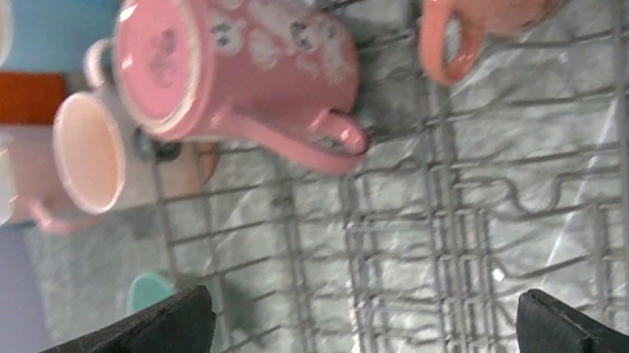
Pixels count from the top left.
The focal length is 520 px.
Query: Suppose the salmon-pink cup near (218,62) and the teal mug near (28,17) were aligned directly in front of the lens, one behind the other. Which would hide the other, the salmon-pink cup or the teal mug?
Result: the salmon-pink cup
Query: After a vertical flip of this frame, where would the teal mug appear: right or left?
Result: left
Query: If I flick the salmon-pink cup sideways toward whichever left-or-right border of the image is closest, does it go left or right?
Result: left
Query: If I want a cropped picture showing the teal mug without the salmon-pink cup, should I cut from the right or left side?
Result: right
